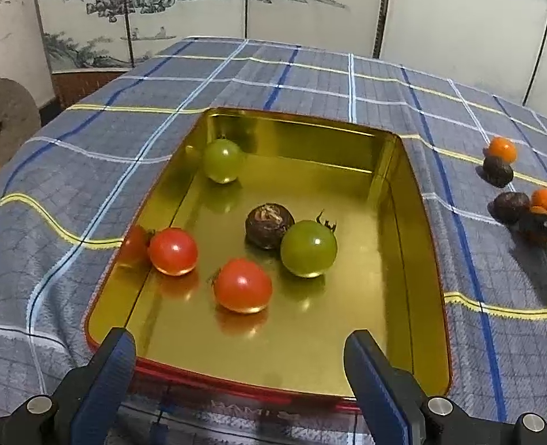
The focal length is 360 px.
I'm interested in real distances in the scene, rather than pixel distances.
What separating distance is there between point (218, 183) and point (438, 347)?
0.22 m

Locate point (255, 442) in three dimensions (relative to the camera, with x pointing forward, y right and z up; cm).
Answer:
(15.4, -0.6, -11.1)

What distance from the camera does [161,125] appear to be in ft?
1.23

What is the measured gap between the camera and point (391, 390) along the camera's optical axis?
78mm

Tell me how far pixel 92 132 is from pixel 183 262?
0.24 metres

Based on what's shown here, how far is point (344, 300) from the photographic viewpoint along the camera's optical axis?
227 mm

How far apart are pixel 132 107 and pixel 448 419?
44.6 centimetres

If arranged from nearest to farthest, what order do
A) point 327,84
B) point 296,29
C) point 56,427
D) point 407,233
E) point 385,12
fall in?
point 56,427 < point 407,233 < point 327,84 < point 385,12 < point 296,29

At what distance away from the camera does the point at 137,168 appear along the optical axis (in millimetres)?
313

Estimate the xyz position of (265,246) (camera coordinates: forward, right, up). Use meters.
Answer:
(0.246, -0.006, -0.017)

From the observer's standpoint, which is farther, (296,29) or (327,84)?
(296,29)

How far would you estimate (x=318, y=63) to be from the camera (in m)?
0.56

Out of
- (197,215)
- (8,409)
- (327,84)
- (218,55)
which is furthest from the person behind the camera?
(218,55)

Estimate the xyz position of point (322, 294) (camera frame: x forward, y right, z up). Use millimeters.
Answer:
(228, 33, -47)

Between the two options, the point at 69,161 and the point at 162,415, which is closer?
the point at 162,415

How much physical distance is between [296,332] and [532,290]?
0.694 feet

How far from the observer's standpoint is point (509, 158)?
37.1 centimetres

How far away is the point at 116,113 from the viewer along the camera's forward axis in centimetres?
39.3

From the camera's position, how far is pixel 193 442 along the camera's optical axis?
0.487ft

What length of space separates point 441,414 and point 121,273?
168 millimetres

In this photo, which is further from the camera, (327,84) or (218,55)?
(218,55)

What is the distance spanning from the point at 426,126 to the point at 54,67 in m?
1.71

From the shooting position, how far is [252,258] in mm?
246
